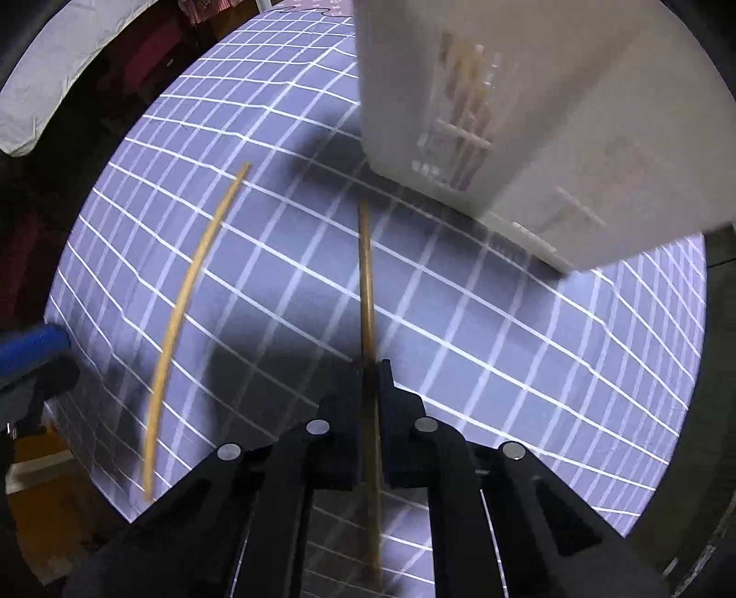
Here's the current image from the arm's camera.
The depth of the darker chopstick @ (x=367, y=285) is 13.2 cm.
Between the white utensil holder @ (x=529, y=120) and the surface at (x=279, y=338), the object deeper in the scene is the surface at (x=279, y=338).
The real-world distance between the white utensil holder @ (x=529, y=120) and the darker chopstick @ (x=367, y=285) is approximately 9.8 cm.
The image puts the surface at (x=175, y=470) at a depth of 12.2 cm.
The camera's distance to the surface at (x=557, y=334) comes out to 12.8 cm.
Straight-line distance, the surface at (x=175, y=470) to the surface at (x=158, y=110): 28.9 cm.
